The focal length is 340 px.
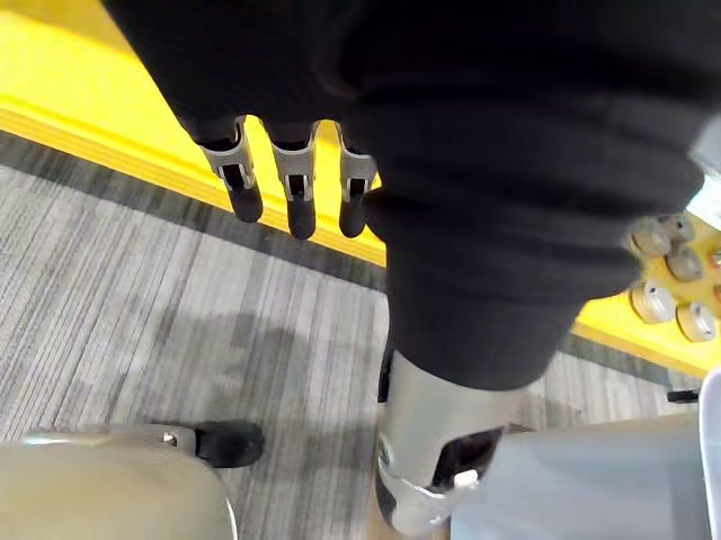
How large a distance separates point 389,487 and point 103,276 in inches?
23.72

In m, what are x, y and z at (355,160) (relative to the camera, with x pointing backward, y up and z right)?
(-0.134, 0.050, -0.004)

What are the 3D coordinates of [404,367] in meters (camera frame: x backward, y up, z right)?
(-0.089, -0.022, 0.010)

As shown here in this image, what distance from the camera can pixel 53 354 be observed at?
487 millimetres

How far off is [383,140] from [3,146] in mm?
777

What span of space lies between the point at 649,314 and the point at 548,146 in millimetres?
862

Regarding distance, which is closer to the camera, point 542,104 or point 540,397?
point 542,104

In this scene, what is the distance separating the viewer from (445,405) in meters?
0.086

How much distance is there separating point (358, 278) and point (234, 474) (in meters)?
0.407

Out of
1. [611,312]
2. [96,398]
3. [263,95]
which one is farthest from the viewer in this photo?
[611,312]

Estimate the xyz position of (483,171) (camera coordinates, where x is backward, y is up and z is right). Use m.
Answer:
(-0.058, 0.020, 0.020)

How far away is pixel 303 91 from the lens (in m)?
0.071

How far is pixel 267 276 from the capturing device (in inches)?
25.44

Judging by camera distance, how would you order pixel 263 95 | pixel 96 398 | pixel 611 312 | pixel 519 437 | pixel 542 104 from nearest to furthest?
pixel 542 104, pixel 263 95, pixel 519 437, pixel 96 398, pixel 611 312

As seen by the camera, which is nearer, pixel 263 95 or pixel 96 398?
pixel 263 95

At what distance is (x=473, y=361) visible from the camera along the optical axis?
0.077 meters

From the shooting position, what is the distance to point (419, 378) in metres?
0.086

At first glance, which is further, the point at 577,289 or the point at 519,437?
the point at 519,437

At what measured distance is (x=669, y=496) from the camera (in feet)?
0.706

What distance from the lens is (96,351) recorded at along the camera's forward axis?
19.97 inches

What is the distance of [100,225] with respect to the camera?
0.557 metres

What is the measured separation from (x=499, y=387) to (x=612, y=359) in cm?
111.1

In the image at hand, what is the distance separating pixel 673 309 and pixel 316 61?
941 millimetres
